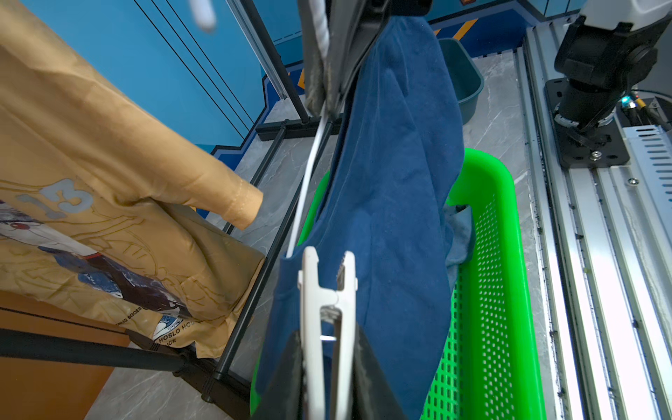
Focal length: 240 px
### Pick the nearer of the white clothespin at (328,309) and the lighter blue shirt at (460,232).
The white clothespin

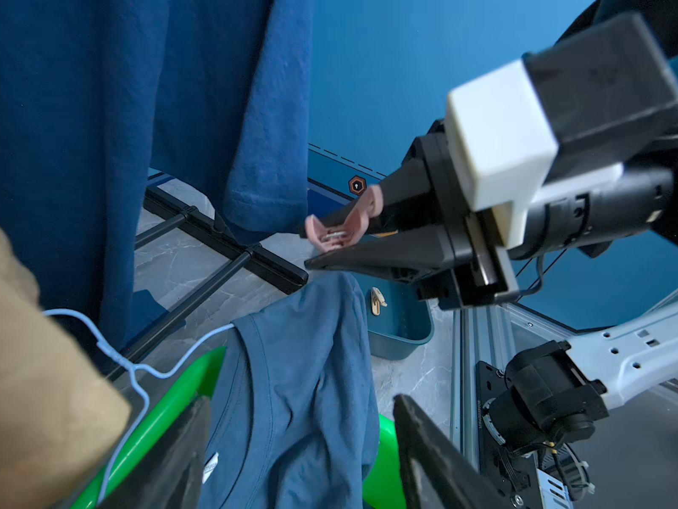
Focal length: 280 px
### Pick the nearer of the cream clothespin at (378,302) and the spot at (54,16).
The spot at (54,16)

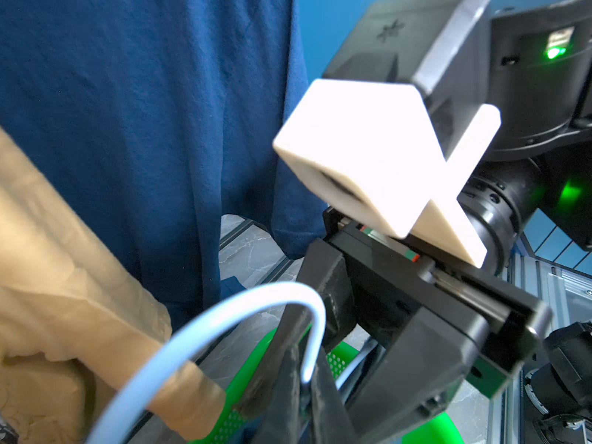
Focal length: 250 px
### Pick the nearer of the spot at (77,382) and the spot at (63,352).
The spot at (63,352)

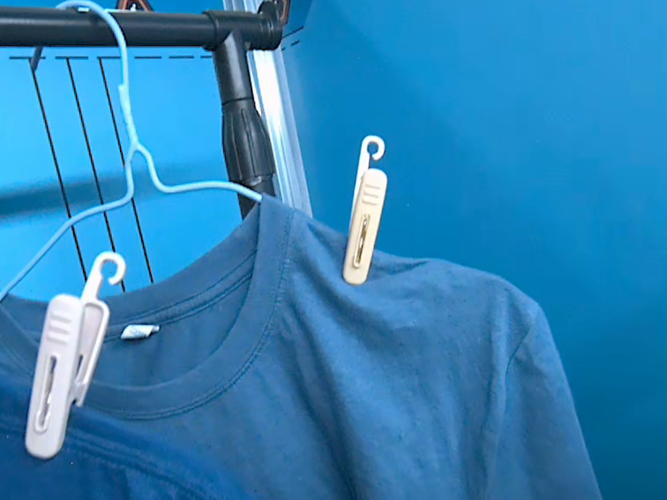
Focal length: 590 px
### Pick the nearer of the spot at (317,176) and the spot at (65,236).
The spot at (65,236)

